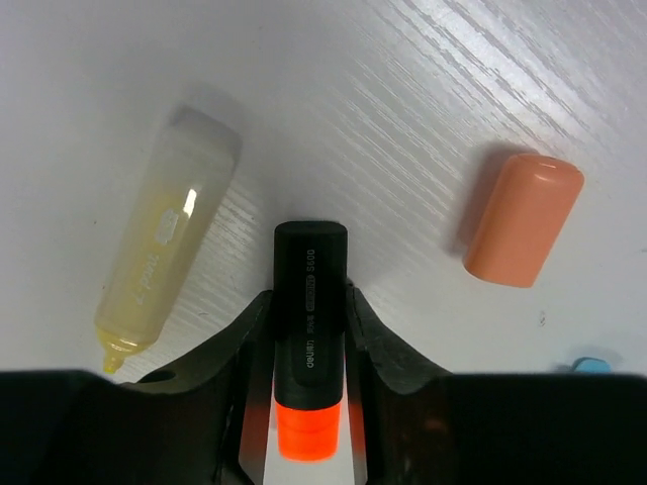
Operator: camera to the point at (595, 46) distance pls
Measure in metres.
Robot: 0.112 metres
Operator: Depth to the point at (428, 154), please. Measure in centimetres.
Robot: 12.6 centimetres
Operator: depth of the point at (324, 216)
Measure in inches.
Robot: 5.3 inches
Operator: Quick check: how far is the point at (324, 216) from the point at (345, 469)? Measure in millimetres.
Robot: 137 millimetres
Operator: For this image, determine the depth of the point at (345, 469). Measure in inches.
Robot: 7.8 inches
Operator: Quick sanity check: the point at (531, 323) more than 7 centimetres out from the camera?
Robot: yes
